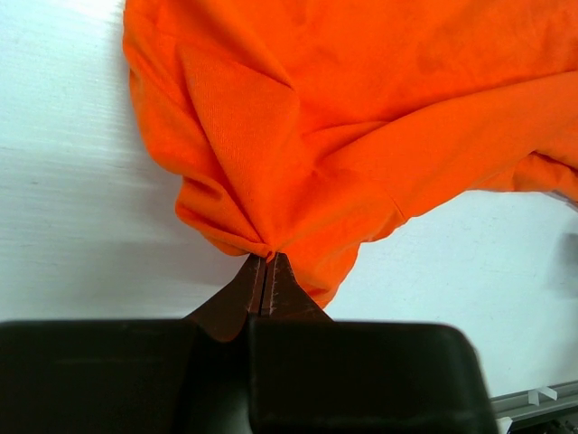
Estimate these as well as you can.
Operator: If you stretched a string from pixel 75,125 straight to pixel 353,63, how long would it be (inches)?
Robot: About 6.1 inches, straight-line.
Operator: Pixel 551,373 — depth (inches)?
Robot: Roughly 18.6 inches.
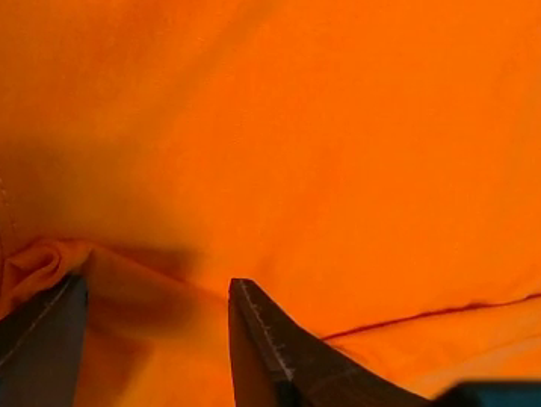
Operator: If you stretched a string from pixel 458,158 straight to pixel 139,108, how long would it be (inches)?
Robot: About 4.8 inches, straight-line.
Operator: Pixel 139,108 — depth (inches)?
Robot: Roughly 5.1 inches.
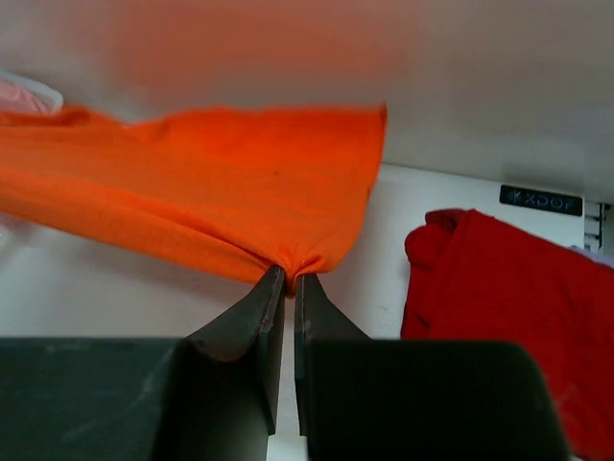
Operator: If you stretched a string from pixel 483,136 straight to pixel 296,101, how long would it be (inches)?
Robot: About 10.2 inches, straight-line.
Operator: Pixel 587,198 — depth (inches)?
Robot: Roughly 21.9 inches.
